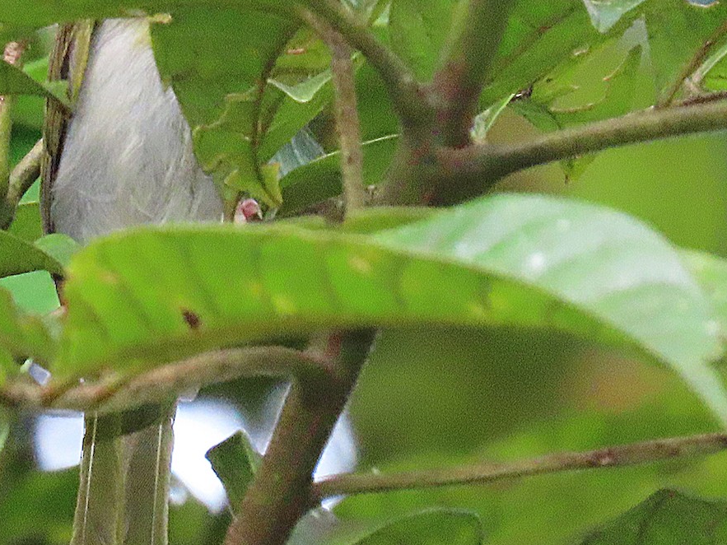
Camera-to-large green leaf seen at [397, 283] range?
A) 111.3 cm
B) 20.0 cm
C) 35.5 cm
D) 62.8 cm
C
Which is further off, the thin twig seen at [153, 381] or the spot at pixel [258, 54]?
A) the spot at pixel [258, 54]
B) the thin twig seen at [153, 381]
A
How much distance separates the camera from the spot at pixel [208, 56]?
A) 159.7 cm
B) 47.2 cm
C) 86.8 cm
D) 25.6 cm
B
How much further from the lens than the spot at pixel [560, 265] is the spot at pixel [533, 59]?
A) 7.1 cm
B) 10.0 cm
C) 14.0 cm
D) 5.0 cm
C
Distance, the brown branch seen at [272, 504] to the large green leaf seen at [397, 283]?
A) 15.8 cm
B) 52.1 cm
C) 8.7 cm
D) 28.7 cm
C
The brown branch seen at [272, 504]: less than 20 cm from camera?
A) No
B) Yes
A
